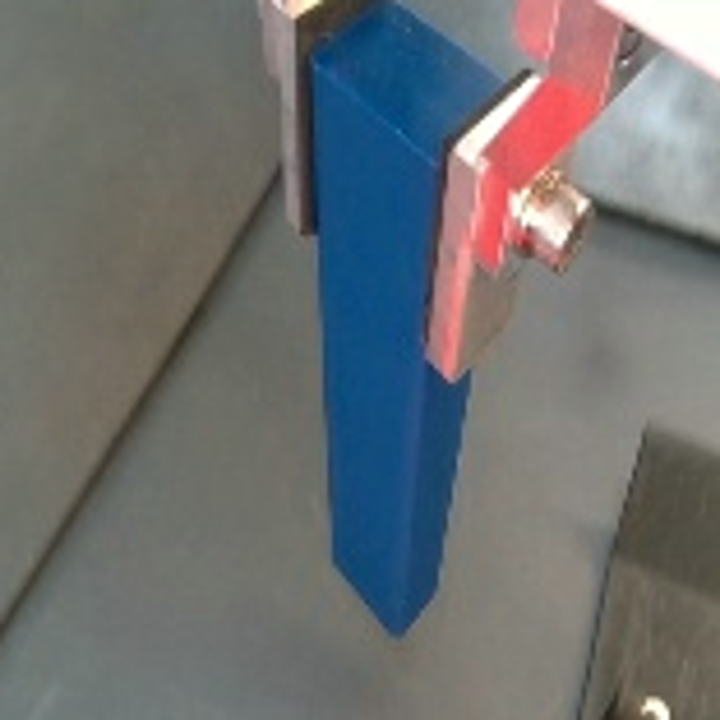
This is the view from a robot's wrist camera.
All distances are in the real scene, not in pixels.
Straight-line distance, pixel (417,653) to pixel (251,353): 13 cm.
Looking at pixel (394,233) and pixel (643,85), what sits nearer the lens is pixel (394,233).
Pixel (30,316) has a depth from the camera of 29 cm.
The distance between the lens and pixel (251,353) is 34 cm.
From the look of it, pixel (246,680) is 26 cm from the camera.
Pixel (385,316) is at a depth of 15 cm.
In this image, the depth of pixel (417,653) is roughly 27 cm.
